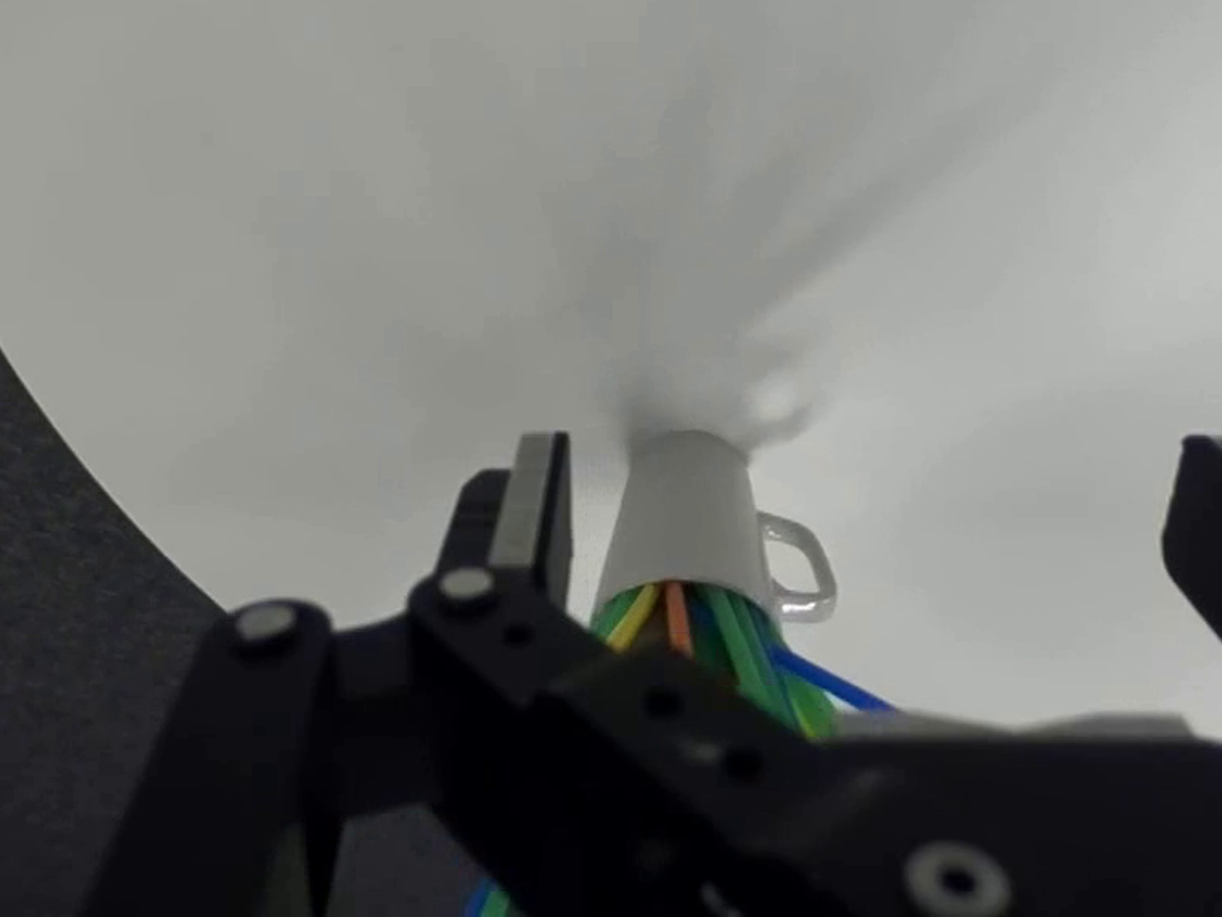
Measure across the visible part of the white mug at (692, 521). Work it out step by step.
Actual span ≈ 9.8 cm
Opposite edges: (617, 515), (811, 532)
Span in the image = √((811 − 617)² + (532 − 515)²) = 195 px
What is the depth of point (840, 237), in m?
0.49
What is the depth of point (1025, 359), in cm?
52.7
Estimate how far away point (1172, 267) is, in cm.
49.0
